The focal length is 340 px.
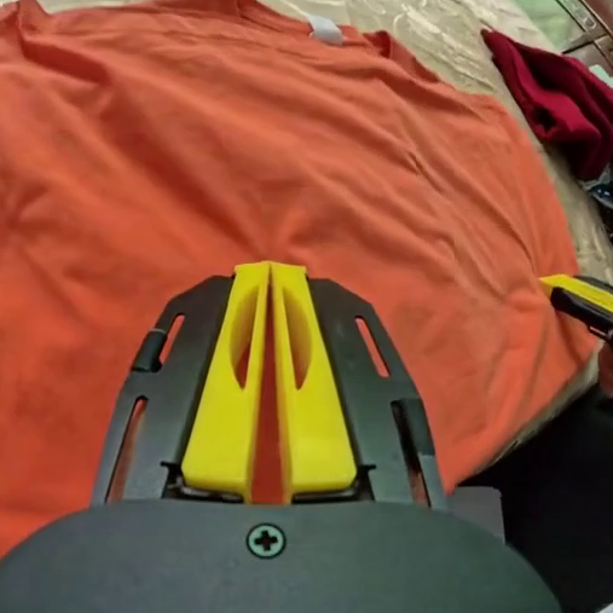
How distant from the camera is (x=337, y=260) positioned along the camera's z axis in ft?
0.73

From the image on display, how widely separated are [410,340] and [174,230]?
169 mm

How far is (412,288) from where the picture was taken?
246mm

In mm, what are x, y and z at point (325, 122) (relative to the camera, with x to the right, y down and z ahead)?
(18, -148, 253)

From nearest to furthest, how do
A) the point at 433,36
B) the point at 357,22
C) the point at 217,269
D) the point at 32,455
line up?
the point at 32,455 < the point at 217,269 < the point at 357,22 < the point at 433,36

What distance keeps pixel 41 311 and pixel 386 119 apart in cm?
31.6

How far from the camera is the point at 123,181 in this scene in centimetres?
16.9

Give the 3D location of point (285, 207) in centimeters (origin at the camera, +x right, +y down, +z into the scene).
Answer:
(-1.3, -6.4, 21.6)

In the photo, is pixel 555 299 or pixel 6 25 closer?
pixel 6 25

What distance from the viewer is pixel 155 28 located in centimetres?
20.1

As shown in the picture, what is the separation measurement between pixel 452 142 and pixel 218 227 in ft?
1.02

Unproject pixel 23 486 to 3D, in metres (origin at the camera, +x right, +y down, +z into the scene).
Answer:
(-0.131, 0.091, 0.115)

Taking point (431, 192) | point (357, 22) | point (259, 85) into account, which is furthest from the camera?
point (357, 22)

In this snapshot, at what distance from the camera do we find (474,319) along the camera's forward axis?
0.898 feet

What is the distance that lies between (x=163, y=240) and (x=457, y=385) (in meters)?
0.23

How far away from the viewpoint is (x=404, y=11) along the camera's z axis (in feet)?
1.53

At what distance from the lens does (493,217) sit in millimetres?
340

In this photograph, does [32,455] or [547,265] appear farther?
[547,265]

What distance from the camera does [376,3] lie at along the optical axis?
425 millimetres

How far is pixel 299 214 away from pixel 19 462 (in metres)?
0.21

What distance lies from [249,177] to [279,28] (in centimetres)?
21.0

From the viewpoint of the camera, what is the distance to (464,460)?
22.9cm

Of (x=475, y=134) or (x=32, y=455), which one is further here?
(x=475, y=134)
